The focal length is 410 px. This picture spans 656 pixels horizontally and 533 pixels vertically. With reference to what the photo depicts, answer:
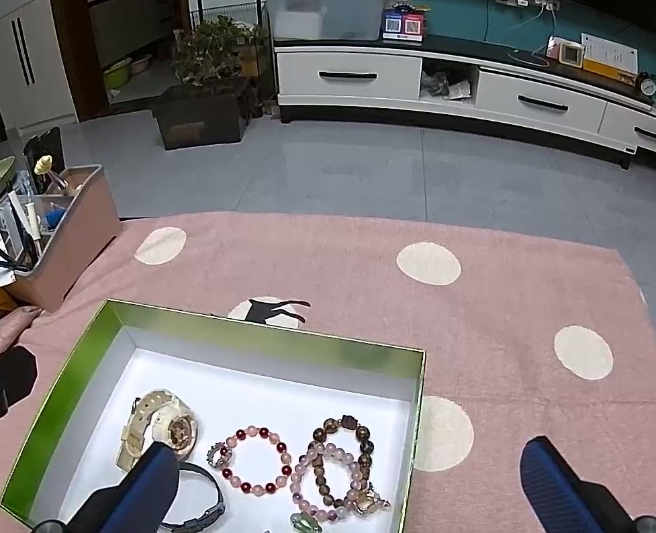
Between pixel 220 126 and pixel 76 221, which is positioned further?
pixel 220 126

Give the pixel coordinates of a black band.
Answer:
(200, 511)

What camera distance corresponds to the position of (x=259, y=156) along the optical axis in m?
1.581

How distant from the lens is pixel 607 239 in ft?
3.919

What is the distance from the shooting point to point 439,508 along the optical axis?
25.8cm

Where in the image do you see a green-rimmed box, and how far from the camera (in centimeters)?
(49,420), 25.4 centimeters

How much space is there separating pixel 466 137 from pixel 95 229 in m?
1.598

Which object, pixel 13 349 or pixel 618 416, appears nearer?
pixel 13 349

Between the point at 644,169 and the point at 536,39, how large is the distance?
845 mm

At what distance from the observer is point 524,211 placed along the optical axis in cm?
129.9

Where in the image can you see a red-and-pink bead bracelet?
[254,460]

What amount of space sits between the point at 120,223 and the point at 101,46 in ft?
8.962

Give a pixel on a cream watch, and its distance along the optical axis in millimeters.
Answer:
(160, 423), 274 millimeters

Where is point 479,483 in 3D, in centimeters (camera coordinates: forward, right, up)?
(26.9, 11.5, -16.4)

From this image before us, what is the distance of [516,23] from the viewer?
1539mm

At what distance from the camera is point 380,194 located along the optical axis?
4.464ft

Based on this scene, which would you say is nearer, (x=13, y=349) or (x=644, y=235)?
(x=13, y=349)

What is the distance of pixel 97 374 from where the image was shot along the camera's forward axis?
0.317 m

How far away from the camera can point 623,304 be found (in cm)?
40.0

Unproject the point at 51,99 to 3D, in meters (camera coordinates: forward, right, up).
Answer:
(2.081, -1.781, 1.146)

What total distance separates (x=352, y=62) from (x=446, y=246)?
1343 mm
